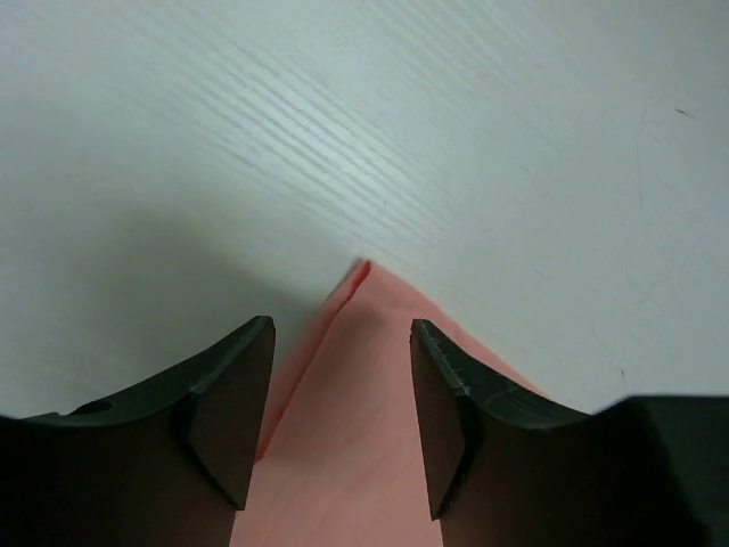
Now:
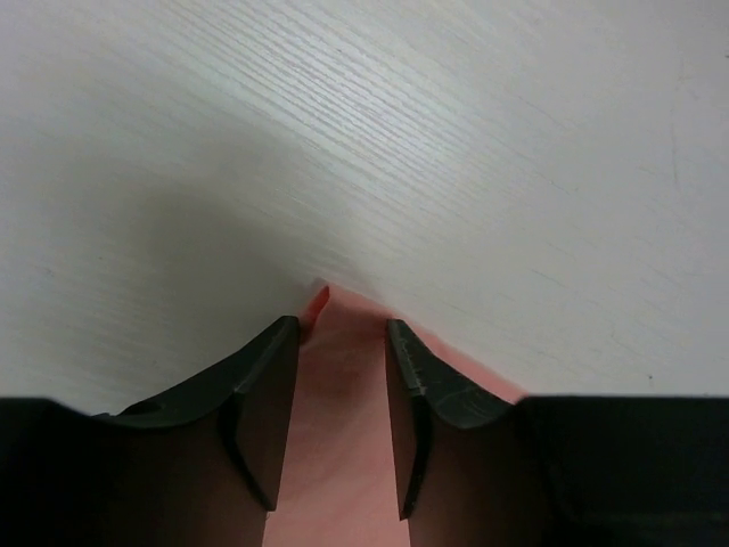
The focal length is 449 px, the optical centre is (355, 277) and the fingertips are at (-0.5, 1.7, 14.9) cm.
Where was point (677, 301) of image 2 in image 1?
[644, 306]
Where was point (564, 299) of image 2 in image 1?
[554, 295]
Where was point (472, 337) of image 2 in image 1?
[479, 324]
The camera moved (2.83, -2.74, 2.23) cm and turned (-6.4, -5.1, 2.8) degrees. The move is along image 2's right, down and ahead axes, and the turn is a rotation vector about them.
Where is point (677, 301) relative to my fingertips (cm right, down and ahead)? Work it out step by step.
Same point in image 1: (644, 306)
Lens distortion: small
Corrected for the turn = (644, 306) rotated by (6.4, 5.1, -2.8) degrees = (704, 240)
Shift in y = 240 - 301 = -61 px
Pixels from centre = 240 - 277 = -37 px
Depth = (focal length * move down - pixels from centre * move ahead) / shift = (449 * (-2.74) - (-37) * 2.23) / (-61) = (-1230.26 - (-82.51)) / (-61) = -1147.75 / (-61) = 18.8 cm
Right of the camera = (x - centre x) * depth / focal length = (677 - 355) * 18.8 / 449 = 13.5 cm
Down from the camera = (y - centre y) * depth / focal length = (301 - 277) * 18.8 / 449 = 1.0 cm
Offset = (right, down, depth) - fingertips = (13.5, 1.0, 18.8) - (-0.5, 1.7, 14.9) = (14.0, -0.7, 3.9) cm
Between the fingers? no
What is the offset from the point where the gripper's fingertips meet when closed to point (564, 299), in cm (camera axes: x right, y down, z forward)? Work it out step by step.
Same point in image 1: (554, 295)
Lens distortion: small
Corrected for the turn = (554, 295) rotated by (6.4, 5.1, -2.8) degrees = (604, 233)
Shift in y = 233 - 299 = -66 px
Pixels from centre = 233 - 277 = -44 px
Depth = (focal length * move down - pixels from centre * move ahead) / shift = (449 * (-2.74) - (-44) * 2.23) / (-66) = (-1230.26 - (-98.12)) / (-66) = -1132.14 / (-66) = 17.2 cm
Right of the camera = (x - centre x) * depth / focal length = (564 - 355) * 17.2 / 449 = 8.0 cm
Down from the camera = (y - centre y) * depth / focal length = (299 - 277) * 17.2 / 449 = 0.8 cm
Offset = (right, down, depth) - fingertips = (8.0, 0.8, 17.2) - (-0.5, 1.7, 14.9) = (8.5, -0.9, 2.3) cm
Between the fingers? no
